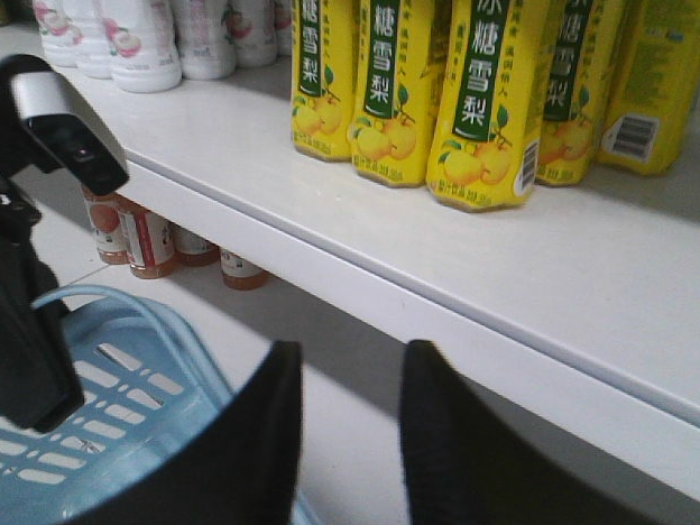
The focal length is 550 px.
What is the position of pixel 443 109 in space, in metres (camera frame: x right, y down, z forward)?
(0.056, -0.091, 0.328)

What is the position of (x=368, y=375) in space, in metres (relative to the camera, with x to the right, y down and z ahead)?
(0.023, 0.131, 0.651)

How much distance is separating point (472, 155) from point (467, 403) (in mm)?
256

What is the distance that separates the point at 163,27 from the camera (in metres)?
0.517

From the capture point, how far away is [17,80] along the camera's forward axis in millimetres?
235

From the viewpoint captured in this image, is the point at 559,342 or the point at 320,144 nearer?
the point at 559,342

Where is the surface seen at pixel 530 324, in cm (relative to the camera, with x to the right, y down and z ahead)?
(8.7, 3.0, 27.0)

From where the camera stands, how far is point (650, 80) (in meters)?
0.367

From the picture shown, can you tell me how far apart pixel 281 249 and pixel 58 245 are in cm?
61.5

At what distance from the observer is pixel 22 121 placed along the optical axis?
23.7 centimetres

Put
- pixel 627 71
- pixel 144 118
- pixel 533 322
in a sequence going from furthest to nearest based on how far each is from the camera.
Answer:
pixel 144 118
pixel 627 71
pixel 533 322

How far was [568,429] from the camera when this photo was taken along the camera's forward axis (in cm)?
25.6

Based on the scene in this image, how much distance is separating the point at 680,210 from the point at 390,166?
202mm

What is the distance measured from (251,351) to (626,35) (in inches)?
19.77

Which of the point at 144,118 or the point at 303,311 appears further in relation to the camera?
the point at 303,311

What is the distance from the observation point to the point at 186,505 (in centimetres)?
6.3

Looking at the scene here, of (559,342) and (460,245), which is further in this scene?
(460,245)

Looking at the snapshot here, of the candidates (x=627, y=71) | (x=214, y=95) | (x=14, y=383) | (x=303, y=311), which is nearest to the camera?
(x=14, y=383)

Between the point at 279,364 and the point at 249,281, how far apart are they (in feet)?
2.144

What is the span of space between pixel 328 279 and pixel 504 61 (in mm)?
154

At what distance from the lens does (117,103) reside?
1.689ft

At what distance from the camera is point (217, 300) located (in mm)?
751

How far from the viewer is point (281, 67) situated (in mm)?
641
